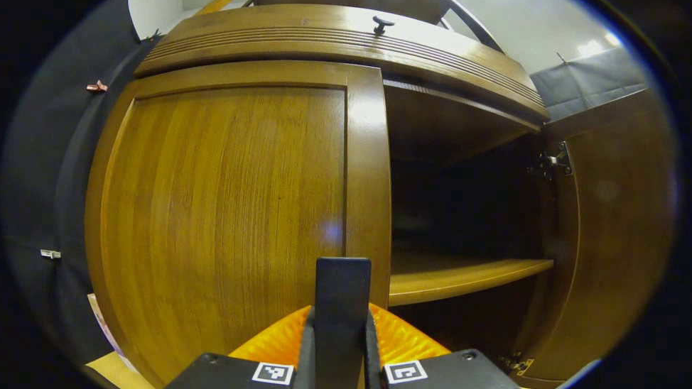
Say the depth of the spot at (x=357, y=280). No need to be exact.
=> It's roughly 11 centimetres from the lens.
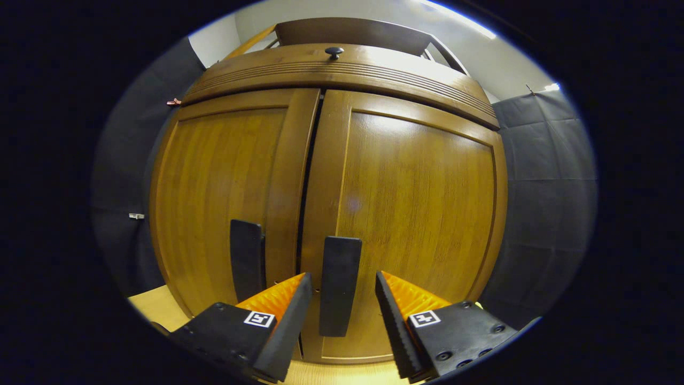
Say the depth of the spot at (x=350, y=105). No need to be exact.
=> It's roughly 17 centimetres from the lens.
